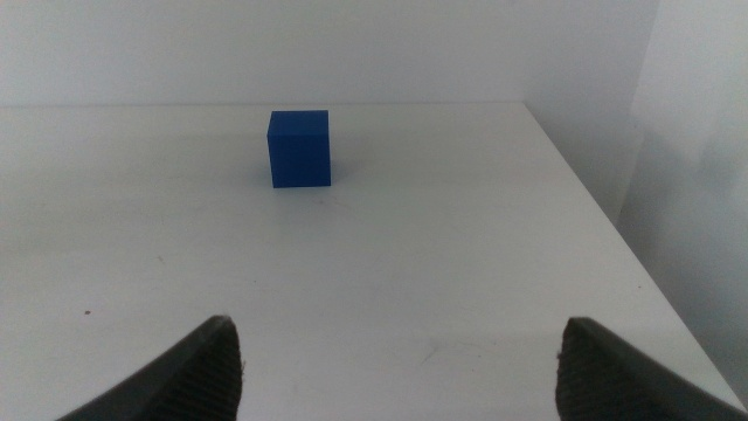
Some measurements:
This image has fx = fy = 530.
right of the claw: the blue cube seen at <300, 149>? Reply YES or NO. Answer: NO
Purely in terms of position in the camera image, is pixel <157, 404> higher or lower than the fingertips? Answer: In the camera image, pixel <157, 404> appears lower than the fingertips.
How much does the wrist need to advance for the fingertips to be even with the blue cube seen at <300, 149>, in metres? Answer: For the fingertips to be even with the blue cube seen at <300, 149>, the arm must advance 0.339 metres.
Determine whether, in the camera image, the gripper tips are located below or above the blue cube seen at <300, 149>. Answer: In the camera image, the gripper tips are below the blue cube seen at <300, 149>.
